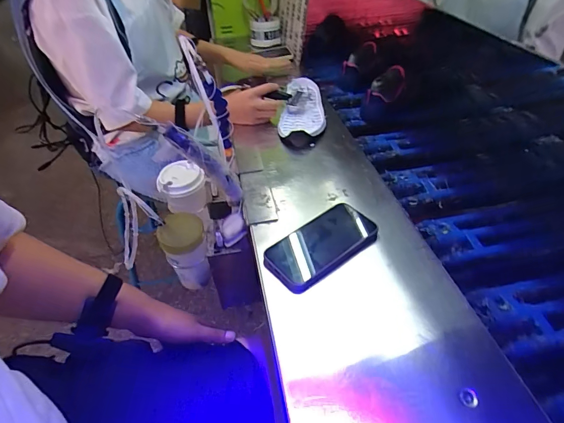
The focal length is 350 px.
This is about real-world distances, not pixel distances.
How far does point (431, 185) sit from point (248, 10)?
1.028 metres

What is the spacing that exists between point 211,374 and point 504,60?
1186 mm

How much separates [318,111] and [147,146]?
0.436 metres

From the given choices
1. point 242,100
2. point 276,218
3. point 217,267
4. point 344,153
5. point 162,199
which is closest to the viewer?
point 276,218

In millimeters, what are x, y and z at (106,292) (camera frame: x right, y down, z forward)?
(-225, 104, 449)

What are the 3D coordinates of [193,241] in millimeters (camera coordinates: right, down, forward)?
(-145, 50, 575)

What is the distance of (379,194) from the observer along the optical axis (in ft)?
1.942

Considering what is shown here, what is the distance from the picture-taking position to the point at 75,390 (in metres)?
0.453

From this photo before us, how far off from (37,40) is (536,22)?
1099 mm

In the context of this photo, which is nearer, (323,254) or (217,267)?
(323,254)

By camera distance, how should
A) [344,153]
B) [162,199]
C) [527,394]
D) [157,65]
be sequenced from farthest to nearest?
[162,199] > [157,65] > [344,153] > [527,394]

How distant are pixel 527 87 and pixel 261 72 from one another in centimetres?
82.3

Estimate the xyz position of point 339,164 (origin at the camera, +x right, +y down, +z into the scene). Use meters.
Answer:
(0.109, -0.088, 0.661)

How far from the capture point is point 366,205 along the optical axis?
55.9 centimetres

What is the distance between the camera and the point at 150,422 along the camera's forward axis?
0.476 metres

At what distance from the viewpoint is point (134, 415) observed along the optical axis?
0.473 meters

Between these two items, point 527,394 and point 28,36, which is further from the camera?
point 28,36

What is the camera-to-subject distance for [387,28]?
1.408 metres

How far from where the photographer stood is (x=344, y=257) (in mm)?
482

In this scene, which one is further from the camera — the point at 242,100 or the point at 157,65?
the point at 157,65

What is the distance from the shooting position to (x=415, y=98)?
2.850 feet

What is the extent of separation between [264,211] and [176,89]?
539mm

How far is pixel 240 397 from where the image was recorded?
50.8 cm
